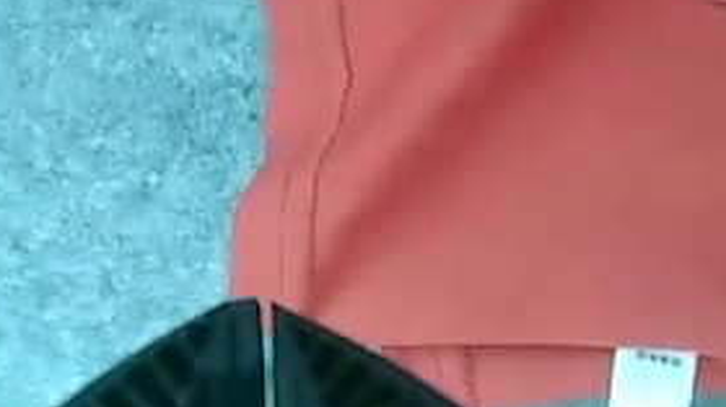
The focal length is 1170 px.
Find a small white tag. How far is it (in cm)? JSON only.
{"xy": [654, 382], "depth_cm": 22.0}
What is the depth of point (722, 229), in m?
0.20
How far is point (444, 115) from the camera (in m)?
0.20
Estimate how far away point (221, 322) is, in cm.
12.8
